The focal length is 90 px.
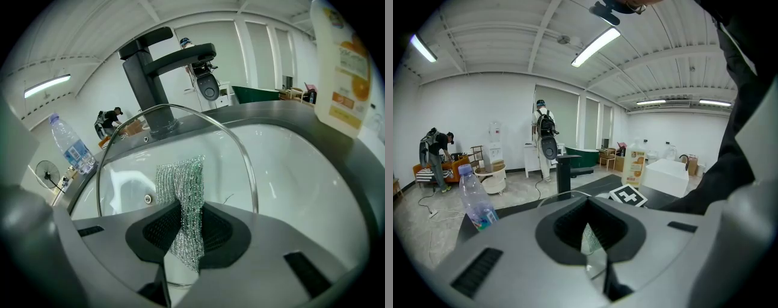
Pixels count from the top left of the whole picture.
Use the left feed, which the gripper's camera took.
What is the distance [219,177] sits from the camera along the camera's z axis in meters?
0.171

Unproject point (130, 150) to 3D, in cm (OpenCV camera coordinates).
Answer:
(-12.1, -1.1, 16.3)

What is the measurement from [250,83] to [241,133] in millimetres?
2939

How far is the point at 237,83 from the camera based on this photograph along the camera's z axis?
6.149 ft

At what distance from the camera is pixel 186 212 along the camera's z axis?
0.311 feet

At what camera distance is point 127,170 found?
17.7cm

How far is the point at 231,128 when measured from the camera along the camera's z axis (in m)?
0.140

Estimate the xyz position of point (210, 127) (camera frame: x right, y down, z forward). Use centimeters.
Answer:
(3.2, -4.7, 14.2)

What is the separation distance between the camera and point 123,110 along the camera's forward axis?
7.391ft

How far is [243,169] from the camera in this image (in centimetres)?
15.6

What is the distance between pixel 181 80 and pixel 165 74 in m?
0.448

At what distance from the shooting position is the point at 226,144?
0.149 m

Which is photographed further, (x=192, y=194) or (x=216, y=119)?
(x=216, y=119)

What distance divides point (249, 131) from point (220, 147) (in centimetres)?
5.5

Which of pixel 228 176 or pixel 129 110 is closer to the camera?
pixel 228 176

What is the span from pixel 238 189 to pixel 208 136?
12.0 cm

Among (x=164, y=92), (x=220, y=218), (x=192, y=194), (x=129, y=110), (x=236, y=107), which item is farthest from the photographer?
(x=129, y=110)
